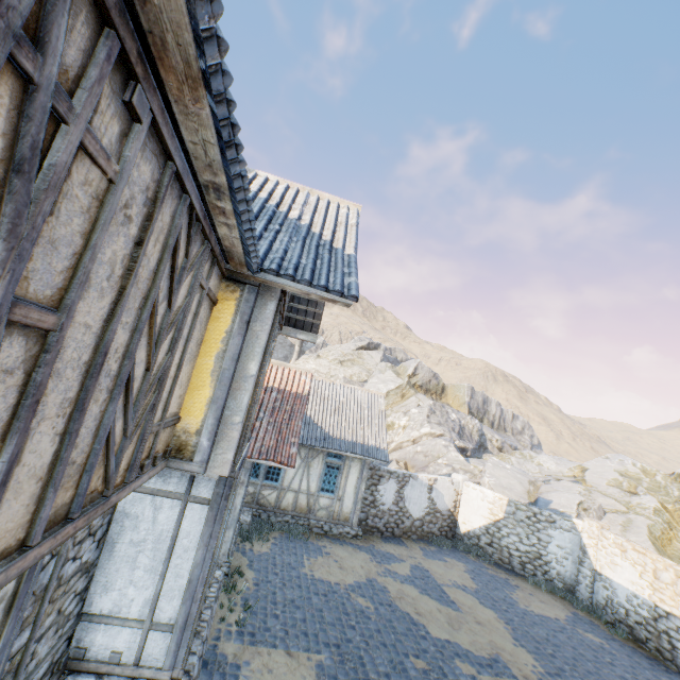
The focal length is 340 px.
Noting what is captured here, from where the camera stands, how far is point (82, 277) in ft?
6.15

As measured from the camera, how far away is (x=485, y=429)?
3428cm

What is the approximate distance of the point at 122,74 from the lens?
181cm

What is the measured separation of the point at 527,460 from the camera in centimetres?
2716

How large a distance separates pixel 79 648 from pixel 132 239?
6.02m

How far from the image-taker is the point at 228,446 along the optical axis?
16.6 feet

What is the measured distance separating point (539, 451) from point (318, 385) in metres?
32.5

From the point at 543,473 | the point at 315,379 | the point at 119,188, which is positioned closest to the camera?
the point at 119,188

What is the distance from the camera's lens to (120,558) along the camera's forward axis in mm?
5051

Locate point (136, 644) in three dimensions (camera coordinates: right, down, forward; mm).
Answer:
(-2959, 4428, 4945)

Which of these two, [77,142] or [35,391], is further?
[35,391]

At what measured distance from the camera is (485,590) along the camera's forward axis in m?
12.7

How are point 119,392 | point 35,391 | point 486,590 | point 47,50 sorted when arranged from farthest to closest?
point 486,590 > point 119,392 > point 35,391 > point 47,50

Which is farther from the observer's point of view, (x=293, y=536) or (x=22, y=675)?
(x=293, y=536)

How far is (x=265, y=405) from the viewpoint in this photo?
11211 mm

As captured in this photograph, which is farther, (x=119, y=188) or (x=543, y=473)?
(x=543, y=473)

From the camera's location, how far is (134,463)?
3498 millimetres

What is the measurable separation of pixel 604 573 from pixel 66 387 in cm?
1842

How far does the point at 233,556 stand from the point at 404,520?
8.68 m

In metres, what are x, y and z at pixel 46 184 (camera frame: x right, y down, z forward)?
(-1.27, -0.67, 1.47)

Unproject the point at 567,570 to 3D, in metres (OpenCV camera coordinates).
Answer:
(9.57, 9.66, 14.27)

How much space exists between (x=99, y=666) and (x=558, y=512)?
58.4ft

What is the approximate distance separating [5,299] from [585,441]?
87912 mm
